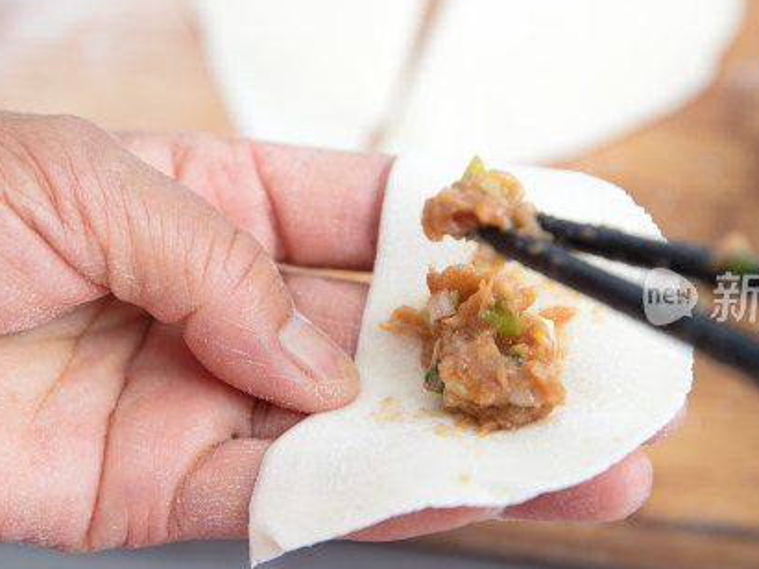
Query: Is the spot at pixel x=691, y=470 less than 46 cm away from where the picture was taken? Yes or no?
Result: yes
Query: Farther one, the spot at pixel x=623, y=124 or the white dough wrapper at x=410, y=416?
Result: the spot at pixel x=623, y=124
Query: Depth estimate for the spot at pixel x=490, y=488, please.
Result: approx. 25.9 cm
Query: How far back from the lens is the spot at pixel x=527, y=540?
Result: approx. 34.3 cm
